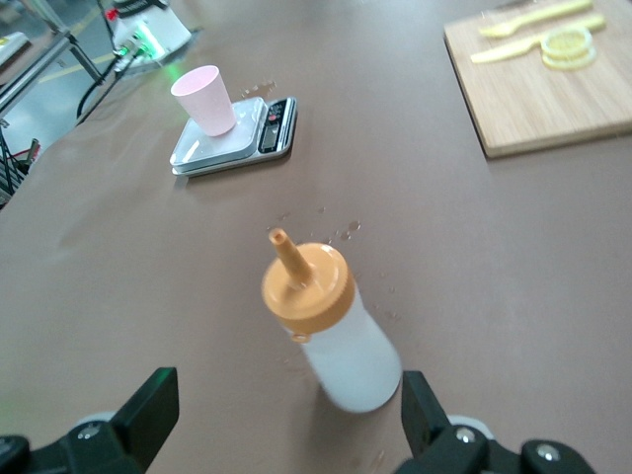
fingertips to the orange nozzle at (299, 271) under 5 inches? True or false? true
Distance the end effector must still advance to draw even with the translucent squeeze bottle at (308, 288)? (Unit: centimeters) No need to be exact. The translucent squeeze bottle at (308, 288): 5 centimeters.
